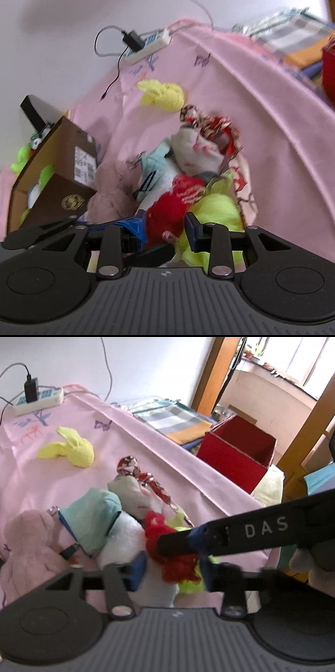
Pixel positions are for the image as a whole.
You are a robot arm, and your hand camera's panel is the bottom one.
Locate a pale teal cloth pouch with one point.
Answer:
(90,520)

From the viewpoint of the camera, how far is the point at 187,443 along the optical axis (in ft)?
1.983

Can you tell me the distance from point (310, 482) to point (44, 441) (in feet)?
4.812

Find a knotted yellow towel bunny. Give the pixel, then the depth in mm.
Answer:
(75,450), 288 mm

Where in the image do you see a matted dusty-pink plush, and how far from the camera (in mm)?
[31, 543], 171 mm

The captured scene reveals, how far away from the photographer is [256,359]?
142.2 centimetres

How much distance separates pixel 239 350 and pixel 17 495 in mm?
1722

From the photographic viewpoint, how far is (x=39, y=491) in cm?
26.6

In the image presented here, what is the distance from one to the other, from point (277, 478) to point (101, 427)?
668 millimetres

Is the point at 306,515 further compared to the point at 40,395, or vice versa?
the point at 40,395

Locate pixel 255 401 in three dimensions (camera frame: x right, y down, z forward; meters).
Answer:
(1.116, -1.338, 2.039)

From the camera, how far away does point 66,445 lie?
0.940 ft

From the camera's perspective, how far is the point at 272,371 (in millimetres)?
1587

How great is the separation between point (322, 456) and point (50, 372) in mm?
1629

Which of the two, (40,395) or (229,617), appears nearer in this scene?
(229,617)

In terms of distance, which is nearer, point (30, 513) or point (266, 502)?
point (30, 513)

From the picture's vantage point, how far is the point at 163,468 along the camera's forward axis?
358 millimetres

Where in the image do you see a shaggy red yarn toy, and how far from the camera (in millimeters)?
[179,567], 147 millimeters

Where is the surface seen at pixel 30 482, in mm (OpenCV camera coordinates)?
(-240, -40, 272)

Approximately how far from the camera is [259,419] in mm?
2161

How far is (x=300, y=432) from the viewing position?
1065 millimetres

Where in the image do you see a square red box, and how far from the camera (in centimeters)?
[237,458], 47.7 centimeters

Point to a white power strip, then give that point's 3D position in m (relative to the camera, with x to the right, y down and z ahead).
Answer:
(39, 401), at (-0.378, -0.297, 0.405)
